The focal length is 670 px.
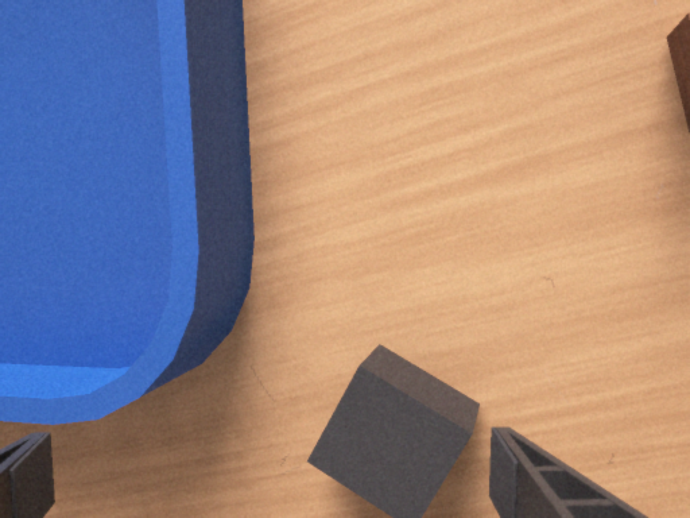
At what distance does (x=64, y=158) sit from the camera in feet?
0.659

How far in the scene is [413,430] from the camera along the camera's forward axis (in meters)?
0.160

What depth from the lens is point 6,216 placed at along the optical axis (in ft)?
0.685

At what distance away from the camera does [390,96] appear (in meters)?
0.176

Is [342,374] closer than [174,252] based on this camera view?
No

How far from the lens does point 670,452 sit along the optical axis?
16.6cm

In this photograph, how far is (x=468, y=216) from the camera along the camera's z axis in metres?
0.173

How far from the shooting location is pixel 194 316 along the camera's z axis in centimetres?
16.4

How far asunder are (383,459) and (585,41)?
112 mm

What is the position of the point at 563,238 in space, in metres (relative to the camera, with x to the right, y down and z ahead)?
(0.055, -0.005, 0.168)

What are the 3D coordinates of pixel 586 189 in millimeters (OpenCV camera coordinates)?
(59, -17, 165)

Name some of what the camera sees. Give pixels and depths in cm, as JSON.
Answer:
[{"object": "block", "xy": [395, 435], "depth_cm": 16.2}]

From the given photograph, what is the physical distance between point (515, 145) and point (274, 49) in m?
0.070

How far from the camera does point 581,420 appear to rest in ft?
0.562

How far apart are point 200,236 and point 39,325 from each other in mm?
83

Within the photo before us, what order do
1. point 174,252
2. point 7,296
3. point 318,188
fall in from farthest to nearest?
point 7,296 > point 318,188 > point 174,252

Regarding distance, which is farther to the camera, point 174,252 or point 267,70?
point 267,70
